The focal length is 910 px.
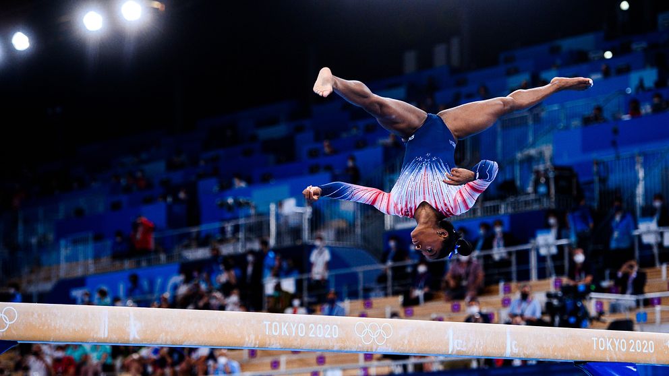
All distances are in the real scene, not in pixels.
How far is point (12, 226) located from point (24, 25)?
9198mm

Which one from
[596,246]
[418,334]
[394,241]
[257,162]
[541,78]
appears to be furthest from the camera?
[257,162]

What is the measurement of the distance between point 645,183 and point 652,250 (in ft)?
5.39

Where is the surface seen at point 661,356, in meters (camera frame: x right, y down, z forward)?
(2.42, 1.24, 6.72)

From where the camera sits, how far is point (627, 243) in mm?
13711

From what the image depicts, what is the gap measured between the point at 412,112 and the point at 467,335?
1.66m

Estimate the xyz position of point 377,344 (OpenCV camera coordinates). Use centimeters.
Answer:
(28, 104, 603)

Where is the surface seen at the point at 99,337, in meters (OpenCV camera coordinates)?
(-1.39, 0.88, 5.36)

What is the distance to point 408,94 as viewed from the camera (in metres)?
22.7

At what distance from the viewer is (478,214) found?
655 inches

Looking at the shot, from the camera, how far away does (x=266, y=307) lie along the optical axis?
16172mm

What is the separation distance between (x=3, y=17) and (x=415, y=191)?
13.3 metres

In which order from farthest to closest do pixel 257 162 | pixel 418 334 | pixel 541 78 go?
pixel 257 162 → pixel 541 78 → pixel 418 334

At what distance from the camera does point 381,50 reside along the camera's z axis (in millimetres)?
27750

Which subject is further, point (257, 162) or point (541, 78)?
point (257, 162)

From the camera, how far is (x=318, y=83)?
5680 mm

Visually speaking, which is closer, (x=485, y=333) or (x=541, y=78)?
(x=485, y=333)

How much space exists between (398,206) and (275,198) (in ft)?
44.8

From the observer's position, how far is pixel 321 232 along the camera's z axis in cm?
1842

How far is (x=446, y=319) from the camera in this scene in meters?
13.5

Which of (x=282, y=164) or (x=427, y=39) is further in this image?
(x=427, y=39)

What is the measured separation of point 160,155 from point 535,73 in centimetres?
1230

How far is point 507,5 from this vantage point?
2484 centimetres
